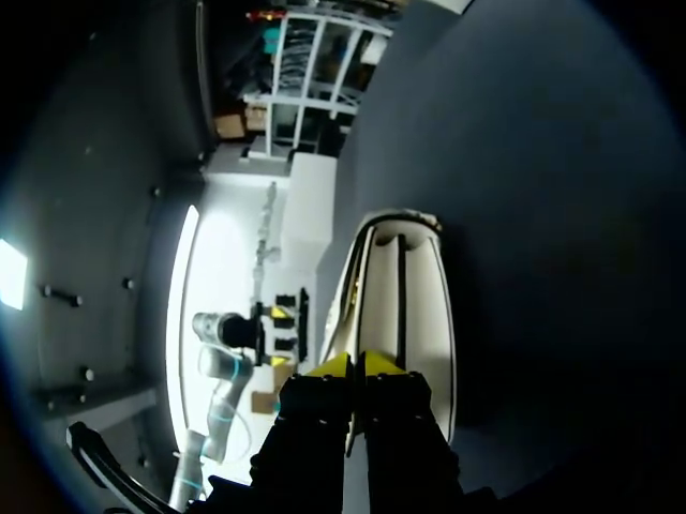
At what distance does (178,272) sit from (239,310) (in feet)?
3.346

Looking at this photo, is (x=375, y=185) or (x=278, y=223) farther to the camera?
(x=278, y=223)

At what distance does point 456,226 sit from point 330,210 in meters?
0.537

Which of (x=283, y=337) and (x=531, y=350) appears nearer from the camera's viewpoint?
(x=531, y=350)

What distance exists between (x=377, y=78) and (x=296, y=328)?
1.979 meters

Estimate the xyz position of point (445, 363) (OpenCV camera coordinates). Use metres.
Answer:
(0.048, 0.052, 0.106)

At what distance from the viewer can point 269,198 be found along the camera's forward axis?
7.646 feet

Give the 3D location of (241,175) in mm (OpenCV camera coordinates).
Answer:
(-1763, -1426, 3055)

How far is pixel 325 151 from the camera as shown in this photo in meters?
1.761

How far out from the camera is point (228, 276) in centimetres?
276.4

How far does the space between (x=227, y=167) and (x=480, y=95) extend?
3.899m

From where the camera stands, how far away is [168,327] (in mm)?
2083

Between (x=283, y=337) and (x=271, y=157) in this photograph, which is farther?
(x=271, y=157)

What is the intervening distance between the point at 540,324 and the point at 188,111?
367.0cm

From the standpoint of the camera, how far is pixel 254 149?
3033 mm

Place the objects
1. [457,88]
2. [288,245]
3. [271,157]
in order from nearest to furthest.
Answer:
[457,88]
[288,245]
[271,157]

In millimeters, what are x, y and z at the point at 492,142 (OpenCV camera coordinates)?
(89, -79, 110)

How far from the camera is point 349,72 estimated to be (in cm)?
210.3

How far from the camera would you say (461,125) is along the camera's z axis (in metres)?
0.138

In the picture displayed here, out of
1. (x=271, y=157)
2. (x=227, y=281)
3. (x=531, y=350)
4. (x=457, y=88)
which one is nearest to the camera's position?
(x=531, y=350)

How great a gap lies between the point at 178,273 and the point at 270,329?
1.523m

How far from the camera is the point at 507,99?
0.293 ft

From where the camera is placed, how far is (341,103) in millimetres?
2285
